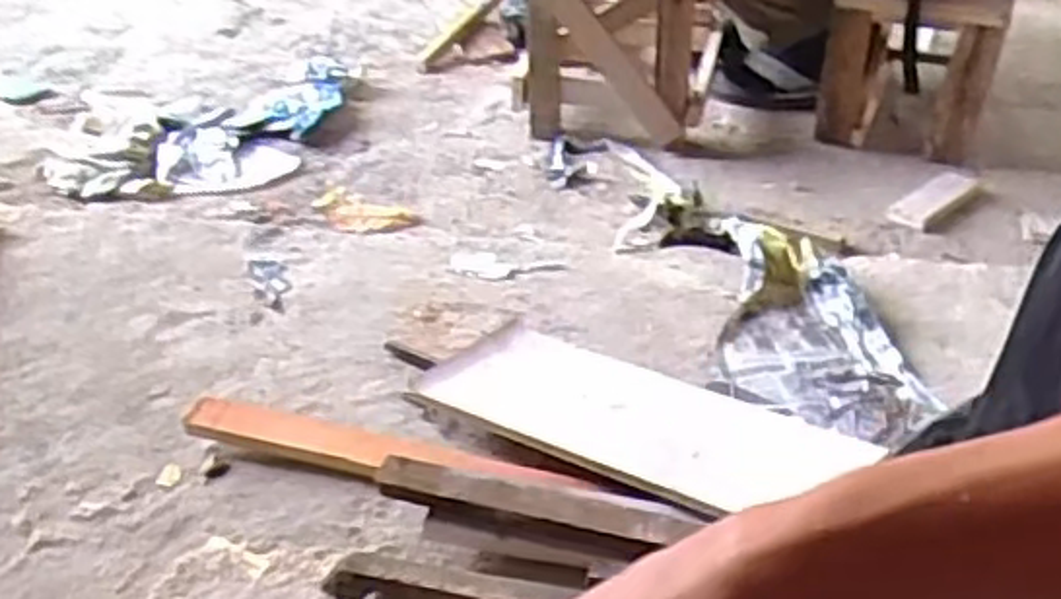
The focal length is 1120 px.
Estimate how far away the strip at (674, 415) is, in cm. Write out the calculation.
Endpoints: (411, 388), (883, 454)
Physical span ≈ 42.5 cm
Span in pixels = √((883 − 411)² + (454 − 388)²) = 477 px
Depth = focal length × physical span / span in pixels = 1120 × 42.5 / 477 = 99.8 cm
